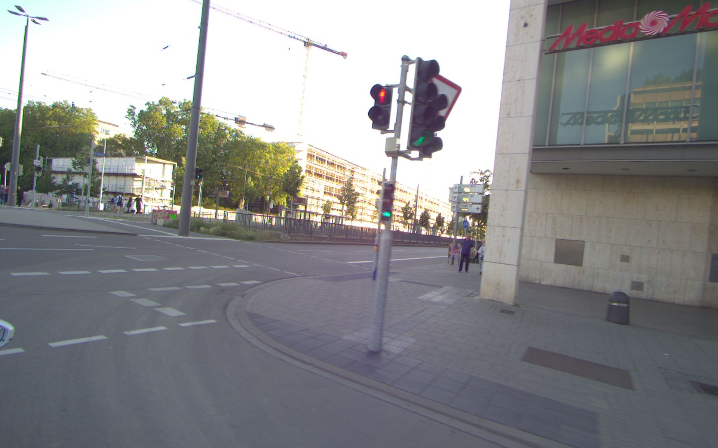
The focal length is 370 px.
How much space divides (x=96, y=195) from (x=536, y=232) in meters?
62.1

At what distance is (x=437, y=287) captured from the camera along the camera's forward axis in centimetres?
1107

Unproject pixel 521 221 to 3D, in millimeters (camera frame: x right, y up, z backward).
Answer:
(4030, 314, -9267)

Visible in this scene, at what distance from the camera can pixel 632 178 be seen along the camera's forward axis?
13.0 metres

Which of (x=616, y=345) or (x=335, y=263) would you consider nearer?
(x=616, y=345)

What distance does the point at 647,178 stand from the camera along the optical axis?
12.8 m

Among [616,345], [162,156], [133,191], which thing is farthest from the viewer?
[162,156]

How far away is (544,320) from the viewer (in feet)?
25.7

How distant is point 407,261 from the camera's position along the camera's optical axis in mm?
21389

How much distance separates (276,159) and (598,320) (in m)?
75.0

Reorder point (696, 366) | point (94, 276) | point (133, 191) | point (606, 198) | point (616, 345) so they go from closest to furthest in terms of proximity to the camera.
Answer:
point (696, 366), point (616, 345), point (94, 276), point (606, 198), point (133, 191)

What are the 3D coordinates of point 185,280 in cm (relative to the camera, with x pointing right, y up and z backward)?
(-381, -98, -803)

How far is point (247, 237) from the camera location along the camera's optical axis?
21.5m

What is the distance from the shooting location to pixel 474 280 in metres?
13.8

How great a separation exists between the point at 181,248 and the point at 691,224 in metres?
17.3

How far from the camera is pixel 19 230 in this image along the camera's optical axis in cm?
1296

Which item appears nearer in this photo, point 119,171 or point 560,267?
point 560,267

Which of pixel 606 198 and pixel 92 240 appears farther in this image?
pixel 606 198

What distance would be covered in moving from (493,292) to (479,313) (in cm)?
187

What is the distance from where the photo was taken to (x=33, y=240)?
35.9ft

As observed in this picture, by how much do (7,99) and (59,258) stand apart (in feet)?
75.6

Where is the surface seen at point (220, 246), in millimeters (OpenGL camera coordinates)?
(-5959, -499, -15646)

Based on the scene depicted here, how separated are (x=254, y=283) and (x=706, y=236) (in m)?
14.3
